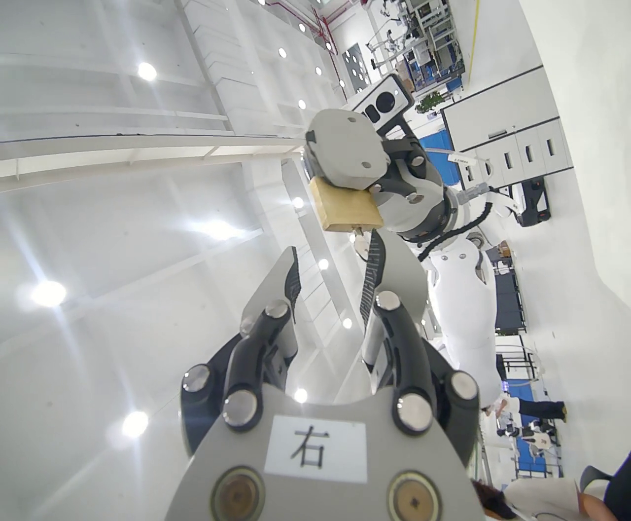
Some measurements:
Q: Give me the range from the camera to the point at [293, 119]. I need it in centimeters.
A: 508.3 cm
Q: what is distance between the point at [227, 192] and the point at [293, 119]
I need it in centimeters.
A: 249.1 cm
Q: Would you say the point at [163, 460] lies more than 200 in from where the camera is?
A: No
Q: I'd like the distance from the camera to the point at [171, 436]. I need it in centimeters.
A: 243.3 cm
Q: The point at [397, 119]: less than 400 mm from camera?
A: Yes
